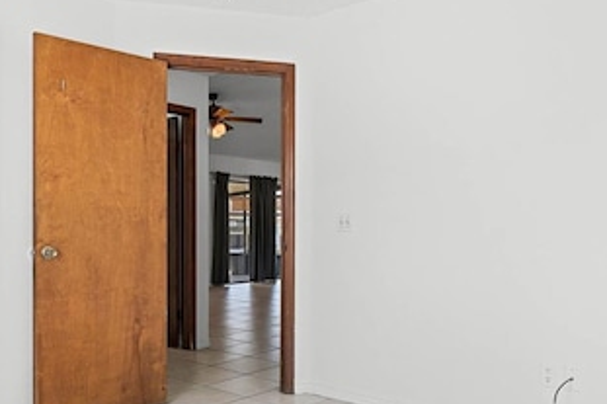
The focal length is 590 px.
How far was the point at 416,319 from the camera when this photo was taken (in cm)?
345

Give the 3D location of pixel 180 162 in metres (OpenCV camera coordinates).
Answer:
(-1.14, -0.35, 5.41)

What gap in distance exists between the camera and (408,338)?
3.48m

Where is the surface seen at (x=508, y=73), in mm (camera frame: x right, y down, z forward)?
(1076, -672, 3163)

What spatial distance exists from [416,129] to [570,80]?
2.84ft

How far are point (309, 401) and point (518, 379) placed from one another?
1.33 metres

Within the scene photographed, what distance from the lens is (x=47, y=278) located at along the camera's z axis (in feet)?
10.1

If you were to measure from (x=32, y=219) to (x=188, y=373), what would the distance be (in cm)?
184

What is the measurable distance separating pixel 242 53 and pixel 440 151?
1473mm

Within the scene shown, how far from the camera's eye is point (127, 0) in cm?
369

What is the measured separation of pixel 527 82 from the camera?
10.1 ft

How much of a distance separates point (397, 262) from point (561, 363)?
3.46 ft

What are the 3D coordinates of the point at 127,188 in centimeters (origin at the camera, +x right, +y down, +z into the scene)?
(-104, -8, 344)

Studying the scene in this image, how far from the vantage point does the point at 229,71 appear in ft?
13.0

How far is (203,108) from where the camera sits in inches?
212

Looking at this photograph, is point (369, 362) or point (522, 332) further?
point (369, 362)

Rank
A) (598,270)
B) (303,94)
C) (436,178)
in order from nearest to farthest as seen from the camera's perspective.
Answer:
(598,270) → (436,178) → (303,94)

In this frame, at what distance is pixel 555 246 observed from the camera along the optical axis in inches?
117

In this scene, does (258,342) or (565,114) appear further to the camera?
(258,342)

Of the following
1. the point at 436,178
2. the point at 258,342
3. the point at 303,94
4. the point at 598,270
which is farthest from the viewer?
the point at 258,342

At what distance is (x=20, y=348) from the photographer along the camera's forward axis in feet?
10.3

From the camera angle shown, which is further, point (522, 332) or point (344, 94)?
point (344, 94)

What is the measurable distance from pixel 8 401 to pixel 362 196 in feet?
7.69
